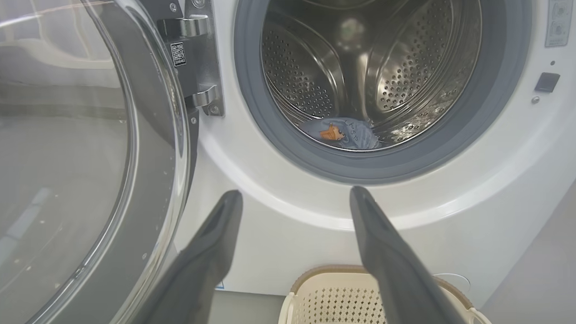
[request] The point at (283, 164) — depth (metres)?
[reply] The camera is 0.394 m from the point at (283, 164).
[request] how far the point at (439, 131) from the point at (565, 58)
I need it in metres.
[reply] Looks like 0.155 m.
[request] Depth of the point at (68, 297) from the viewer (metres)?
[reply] Roughly 0.197 m from the viewpoint.
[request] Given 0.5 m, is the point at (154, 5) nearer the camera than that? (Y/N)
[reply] Y.
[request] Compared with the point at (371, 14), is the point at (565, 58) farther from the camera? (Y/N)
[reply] N.
